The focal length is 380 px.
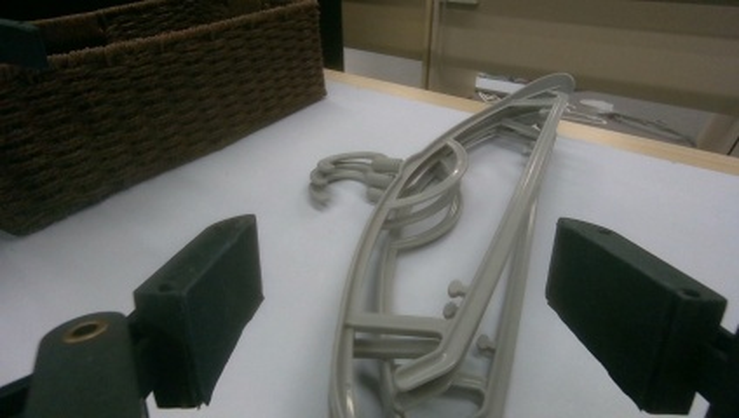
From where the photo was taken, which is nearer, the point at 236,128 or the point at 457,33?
the point at 236,128

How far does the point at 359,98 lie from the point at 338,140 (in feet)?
0.428

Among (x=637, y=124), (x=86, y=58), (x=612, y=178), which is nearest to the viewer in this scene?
(x=86, y=58)

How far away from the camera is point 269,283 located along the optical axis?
0.259 meters

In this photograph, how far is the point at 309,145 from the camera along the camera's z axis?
41.8cm

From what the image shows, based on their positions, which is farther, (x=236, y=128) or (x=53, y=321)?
(x=236, y=128)

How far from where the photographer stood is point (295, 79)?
1.563 ft

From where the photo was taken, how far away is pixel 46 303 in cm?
24.7

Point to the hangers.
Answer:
(431,187)

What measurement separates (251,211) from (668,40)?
155.6cm

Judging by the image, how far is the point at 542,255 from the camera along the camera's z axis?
27.3 cm

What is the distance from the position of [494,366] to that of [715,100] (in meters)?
1.596

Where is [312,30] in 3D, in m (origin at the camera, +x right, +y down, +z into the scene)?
(-0.070, -0.224, 0.475)

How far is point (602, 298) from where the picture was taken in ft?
0.266

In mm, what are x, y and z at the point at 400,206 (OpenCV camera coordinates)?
(24, -2, 293)

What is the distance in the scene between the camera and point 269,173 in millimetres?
373

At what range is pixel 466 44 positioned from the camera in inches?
68.03

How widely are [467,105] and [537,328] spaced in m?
0.393
